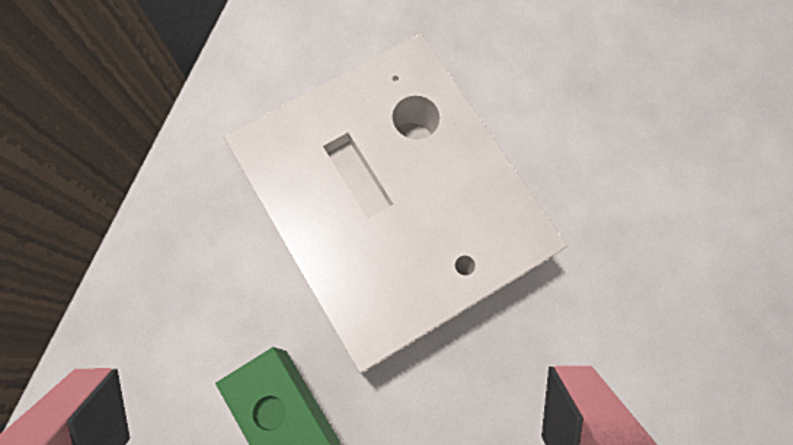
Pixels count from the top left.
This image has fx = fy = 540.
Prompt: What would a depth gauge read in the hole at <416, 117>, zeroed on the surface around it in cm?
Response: 4

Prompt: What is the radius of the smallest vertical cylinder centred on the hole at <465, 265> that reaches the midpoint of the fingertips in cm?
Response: 9

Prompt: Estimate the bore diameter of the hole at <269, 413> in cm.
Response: 2

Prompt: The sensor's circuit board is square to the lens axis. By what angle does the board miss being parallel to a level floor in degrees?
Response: 16

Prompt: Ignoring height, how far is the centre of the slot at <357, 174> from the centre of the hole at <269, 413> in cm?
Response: 15

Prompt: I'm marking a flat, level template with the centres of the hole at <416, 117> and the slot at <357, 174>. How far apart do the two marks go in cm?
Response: 5

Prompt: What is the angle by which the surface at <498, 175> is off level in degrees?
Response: 0

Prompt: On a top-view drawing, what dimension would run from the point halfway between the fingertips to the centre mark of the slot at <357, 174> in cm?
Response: 13

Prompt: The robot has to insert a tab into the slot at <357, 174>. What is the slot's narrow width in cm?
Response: 2

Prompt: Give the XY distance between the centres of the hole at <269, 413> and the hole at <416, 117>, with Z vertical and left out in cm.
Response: 20

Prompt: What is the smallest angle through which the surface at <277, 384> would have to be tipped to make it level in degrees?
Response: 0

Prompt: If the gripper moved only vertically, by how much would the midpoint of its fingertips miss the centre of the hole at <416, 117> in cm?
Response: 17

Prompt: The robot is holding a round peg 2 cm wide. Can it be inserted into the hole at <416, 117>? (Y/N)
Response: Y

